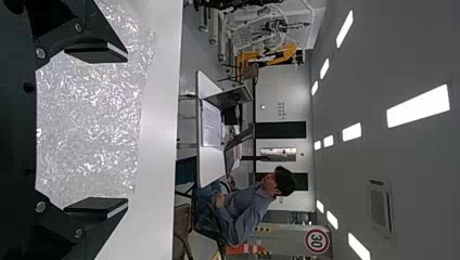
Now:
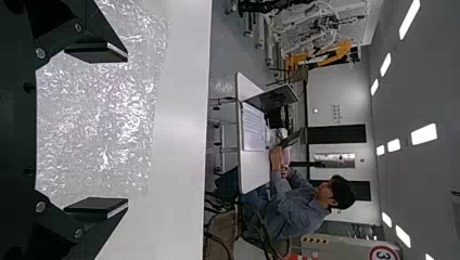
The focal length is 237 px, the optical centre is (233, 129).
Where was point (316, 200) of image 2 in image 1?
[262, 190]
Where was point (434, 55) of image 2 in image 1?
[362, 65]
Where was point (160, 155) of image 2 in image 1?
[139, 154]
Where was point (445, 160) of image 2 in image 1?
[366, 154]
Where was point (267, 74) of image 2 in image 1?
[219, 69]
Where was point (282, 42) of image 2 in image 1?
[235, 39]
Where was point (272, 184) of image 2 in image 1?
[225, 178]
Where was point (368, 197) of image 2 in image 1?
[305, 187]
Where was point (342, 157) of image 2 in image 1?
[285, 151]
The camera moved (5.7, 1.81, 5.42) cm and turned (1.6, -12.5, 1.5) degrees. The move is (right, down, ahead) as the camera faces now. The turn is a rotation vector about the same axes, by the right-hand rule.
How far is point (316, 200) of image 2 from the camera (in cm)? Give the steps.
In image 1: (262, 190)
Lens distortion: small
Without the rotation = (262, 190) rotated by (-1.6, 12.5, -1.5) degrees = (319, 199)
Disparity in x = 319 - 316 = 3 px, too small to triangulate
Depth ≈ 163.1 cm
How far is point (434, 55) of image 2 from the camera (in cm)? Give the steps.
In image 1: (362, 65)
Lens distortion: small
Without the rotation = (362, 65) rotated by (-1.6, 12.5, -1.5) degrees = (436, 58)
Disparity in y = 58 - 55 = 3 px, too small to triangulate
Depth ≈ 359.8 cm
